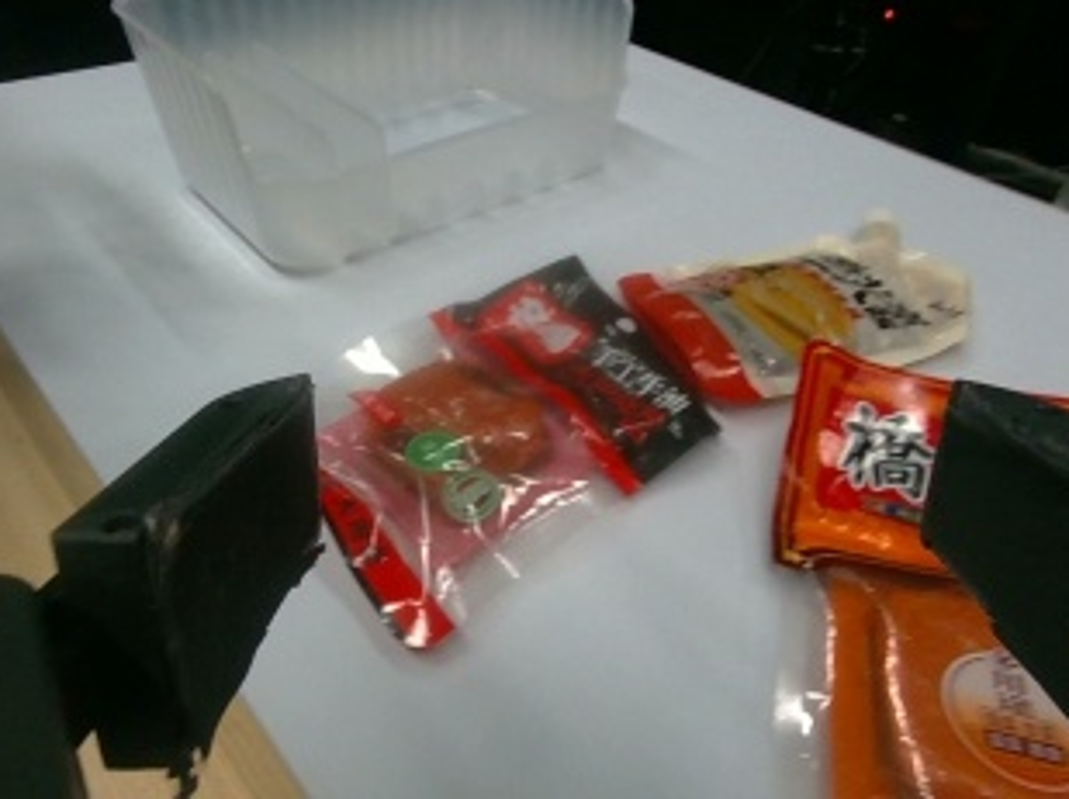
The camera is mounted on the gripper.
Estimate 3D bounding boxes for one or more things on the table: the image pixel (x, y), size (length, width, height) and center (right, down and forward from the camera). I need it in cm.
- clear red snack packet: [434, 482], [10.4, 8.7, 2.4], [-4.4, 2.2, 25.3] cm

